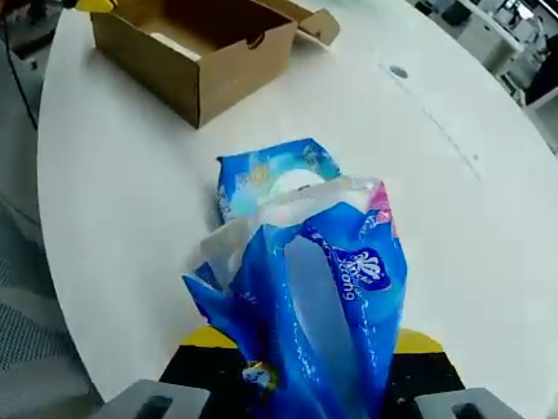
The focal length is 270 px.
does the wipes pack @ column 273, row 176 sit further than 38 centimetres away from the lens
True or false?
False.
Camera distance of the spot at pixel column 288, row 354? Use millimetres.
Maybe 67 millimetres.
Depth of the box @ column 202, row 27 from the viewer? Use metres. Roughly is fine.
About 0.36 metres from the camera.
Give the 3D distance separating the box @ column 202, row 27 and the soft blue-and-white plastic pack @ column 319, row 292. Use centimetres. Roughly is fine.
~45 centimetres
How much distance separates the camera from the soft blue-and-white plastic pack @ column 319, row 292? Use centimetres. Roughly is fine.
Depth: 8 centimetres.
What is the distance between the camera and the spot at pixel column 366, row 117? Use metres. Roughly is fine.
Somewhere near 0.35 metres.
